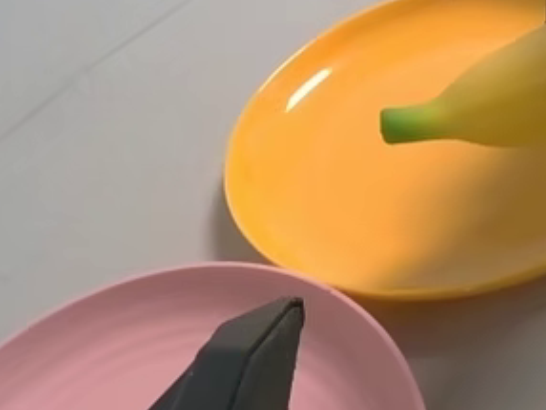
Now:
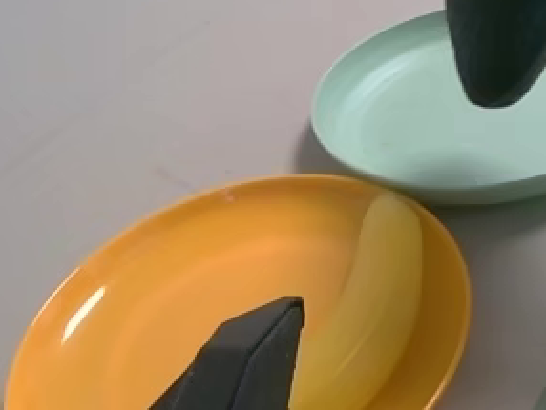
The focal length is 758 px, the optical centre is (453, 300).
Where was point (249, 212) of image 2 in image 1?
[455, 6]
